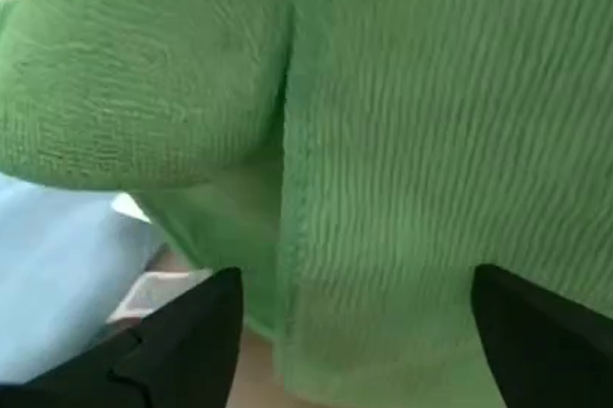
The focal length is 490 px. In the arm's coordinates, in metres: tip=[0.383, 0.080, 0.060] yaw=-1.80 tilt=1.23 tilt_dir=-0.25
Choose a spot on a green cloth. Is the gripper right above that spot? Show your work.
Green cloth: pixel (473, 141)
Spot straight below the gripper: (356, 294)
Offset right in the image ≈ 0.020 m
Offset up in the image ≈ 0.011 m
Image right, in the arm's axes = (cos(yaw), sin(yaw)) = (cos(-1.80), sin(-1.80)) = (-0.227, -0.974)
Image up, in the arm's axes = (-sin(yaw), cos(yaw)) = (0.974, -0.227)
Move = offset right × image right + offset up × image up = 0.020 × (-0.227, -0.974) + 0.011 × (0.974, -0.227) = (0.006, -0.022) m
Target = tip + move = (0.383, 0.080) + (0.006, -0.022) = (0.389, 0.058) m
Length of the move = √(0.006² + (-0.022)²) = 0.023 m
Lined up (within 0.02 m)? 0.023 ≥ 0.02, so no
